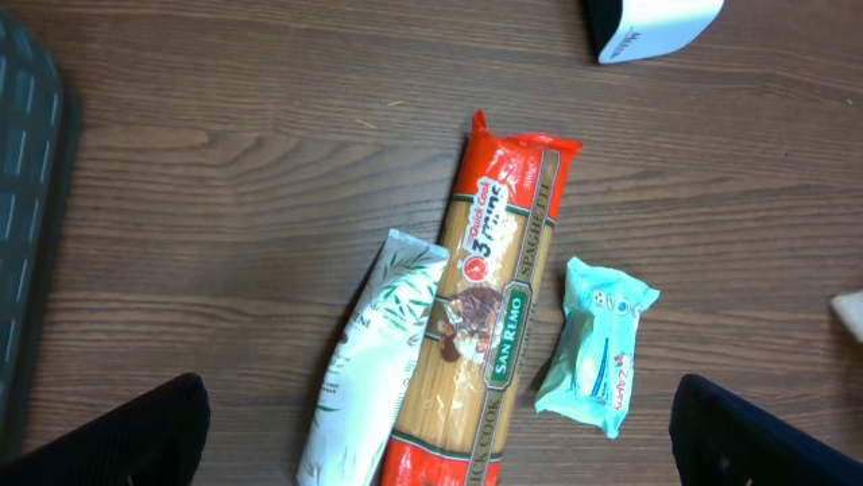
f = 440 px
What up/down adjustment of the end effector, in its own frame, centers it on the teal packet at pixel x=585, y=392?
Down: 15.7 cm
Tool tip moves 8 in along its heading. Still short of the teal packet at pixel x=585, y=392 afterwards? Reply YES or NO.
NO
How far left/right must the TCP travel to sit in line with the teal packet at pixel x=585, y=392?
Right: 10.8 cm
